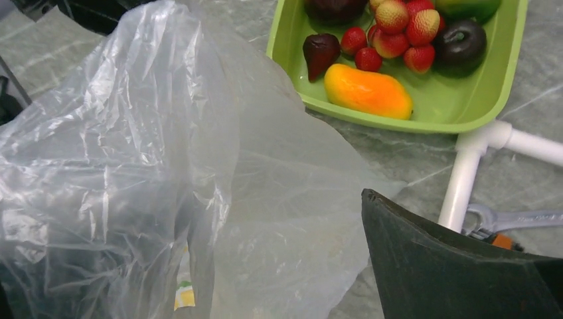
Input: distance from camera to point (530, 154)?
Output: 34.4 centimetres
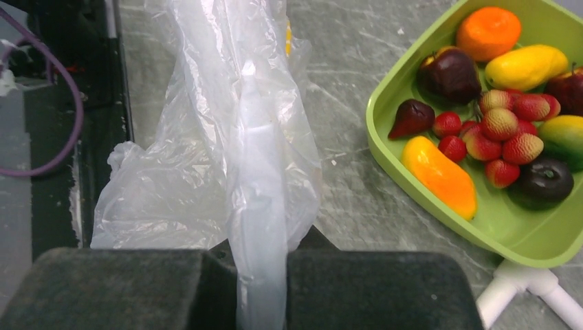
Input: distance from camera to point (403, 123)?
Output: 39.9 centimetres
